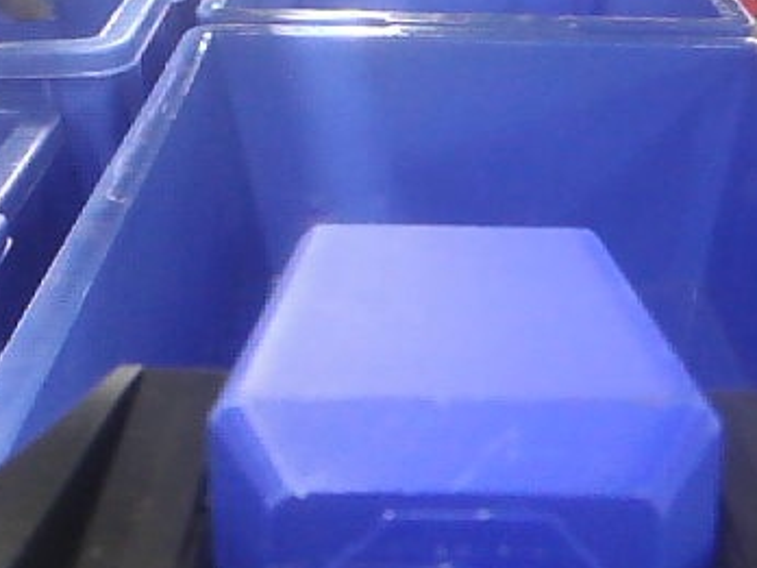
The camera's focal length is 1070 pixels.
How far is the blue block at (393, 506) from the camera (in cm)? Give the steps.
True size ≈ 4.2 cm
Opposite edges: (212, 502), (719, 514)
Size in the image = √((719 - 212)² + (514 - 502)²) = 507 px
Distance = focal length · true size / size in the image = 1070 · 4.2 / 507 = 8.9 cm
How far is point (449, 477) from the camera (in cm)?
7.9
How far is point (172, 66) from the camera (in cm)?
57.3
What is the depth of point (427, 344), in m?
0.098
